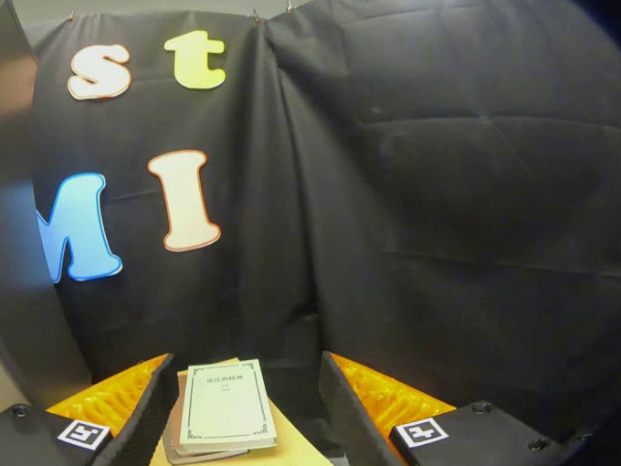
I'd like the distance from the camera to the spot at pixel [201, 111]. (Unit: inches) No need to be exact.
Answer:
31 inches from the camera.
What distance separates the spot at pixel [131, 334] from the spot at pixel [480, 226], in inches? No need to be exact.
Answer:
Close to 38 inches.
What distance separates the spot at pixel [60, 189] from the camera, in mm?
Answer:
I'd say 523 millimetres.
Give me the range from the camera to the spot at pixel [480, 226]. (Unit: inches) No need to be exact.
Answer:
Its depth is about 24 inches.
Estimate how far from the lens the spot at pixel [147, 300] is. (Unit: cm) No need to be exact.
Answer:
Maybe 70 centimetres.
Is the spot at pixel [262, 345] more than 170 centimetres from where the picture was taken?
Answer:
No
